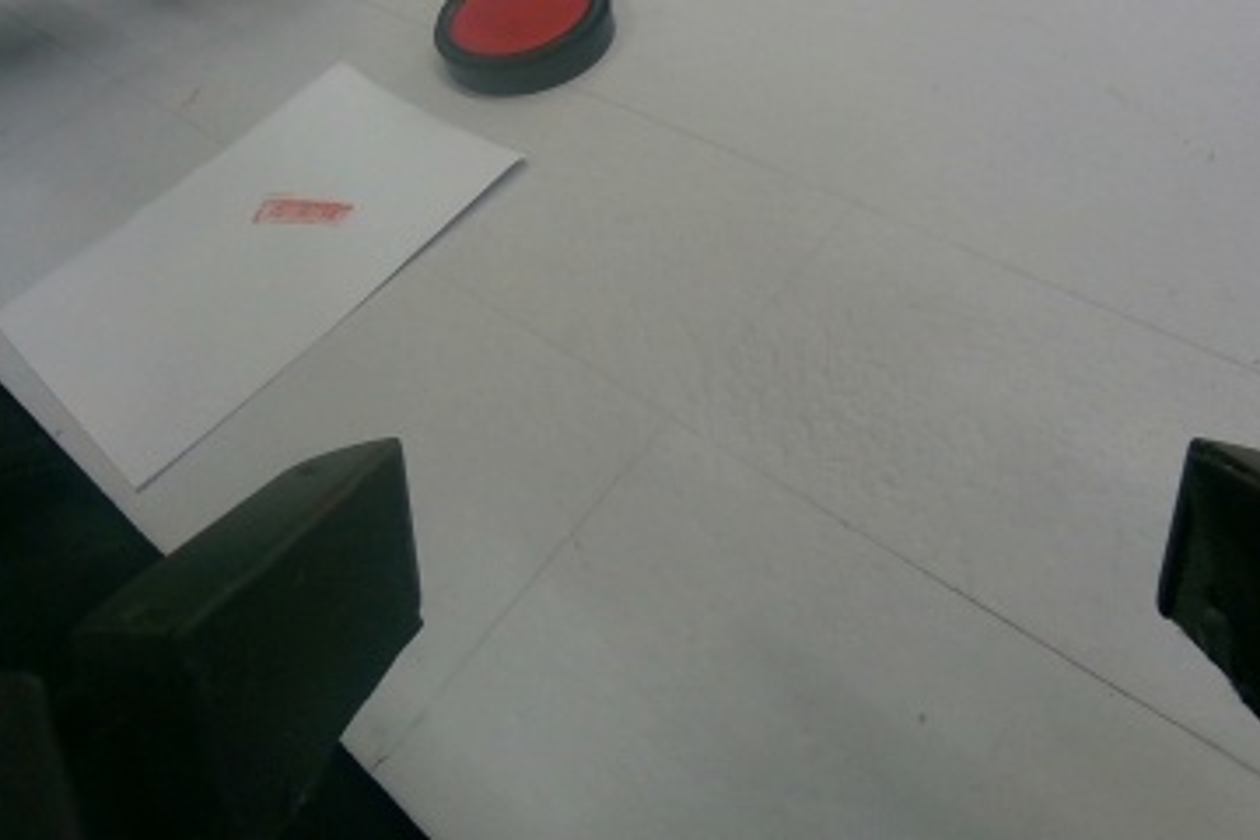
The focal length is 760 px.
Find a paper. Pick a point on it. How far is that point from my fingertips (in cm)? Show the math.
Where the fingertips would meet: pixel (776, 463), depth ≈ 11.2 cm
Paper: pixel (173, 320), depth ≈ 24.4 cm
Forward = object depth - fingertip depth = 24.4 - 11.2 = 13.2 cm
Right of the fingertips ≈ -18.4 cm
Down from the fingertips ≈ -3.8 cm
Distance = √(forward² + right² + down²) = √(13.2² + (-18.4)² + (-3.8)²) = 23.0 cm
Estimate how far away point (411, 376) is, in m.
0.22
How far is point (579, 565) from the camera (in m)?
0.18
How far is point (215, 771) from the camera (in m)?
0.06
